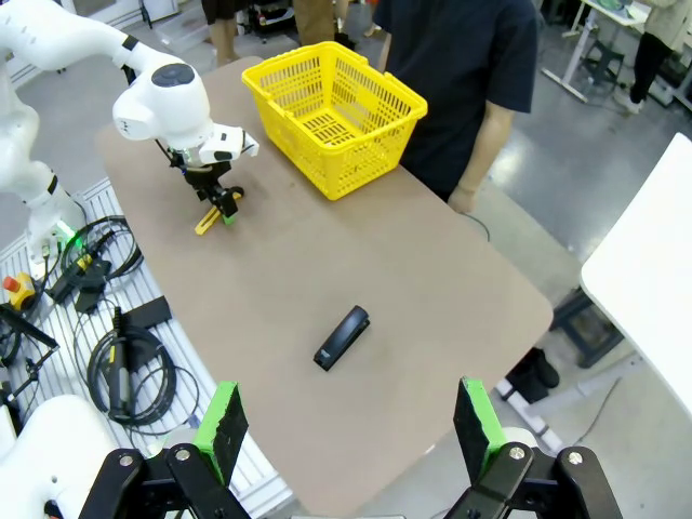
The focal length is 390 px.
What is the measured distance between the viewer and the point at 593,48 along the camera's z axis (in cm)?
299.0

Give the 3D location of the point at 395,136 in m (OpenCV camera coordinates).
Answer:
(0.096, -0.260, 0.742)

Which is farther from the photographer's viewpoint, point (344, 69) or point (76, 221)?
point (76, 221)

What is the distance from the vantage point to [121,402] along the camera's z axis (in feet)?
2.25

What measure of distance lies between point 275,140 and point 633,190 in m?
2.61

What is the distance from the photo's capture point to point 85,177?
2.06 m

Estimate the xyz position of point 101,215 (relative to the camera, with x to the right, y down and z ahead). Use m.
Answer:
(-0.715, -0.154, 0.982)

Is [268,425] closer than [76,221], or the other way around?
[268,425]

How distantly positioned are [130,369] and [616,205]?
2737mm

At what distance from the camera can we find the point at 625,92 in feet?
9.12

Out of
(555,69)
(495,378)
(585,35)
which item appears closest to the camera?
(495,378)

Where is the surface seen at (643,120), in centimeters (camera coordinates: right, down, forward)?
(276.3, -137.7, 270.5)

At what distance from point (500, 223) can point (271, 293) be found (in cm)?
164.2

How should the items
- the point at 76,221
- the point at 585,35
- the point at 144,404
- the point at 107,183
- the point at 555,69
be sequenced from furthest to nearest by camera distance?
the point at 555,69
the point at 585,35
the point at 107,183
the point at 76,221
the point at 144,404

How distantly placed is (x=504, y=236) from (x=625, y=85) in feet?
8.89

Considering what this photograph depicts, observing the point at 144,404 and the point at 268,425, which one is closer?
the point at 268,425

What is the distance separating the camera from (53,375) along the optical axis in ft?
2.44

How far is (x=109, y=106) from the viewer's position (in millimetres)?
2449

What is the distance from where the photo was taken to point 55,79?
274.0 centimetres

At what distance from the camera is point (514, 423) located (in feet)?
4.67

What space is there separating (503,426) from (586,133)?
91.41 inches

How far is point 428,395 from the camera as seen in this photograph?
0.63 meters

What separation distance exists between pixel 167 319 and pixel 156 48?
126.68 inches
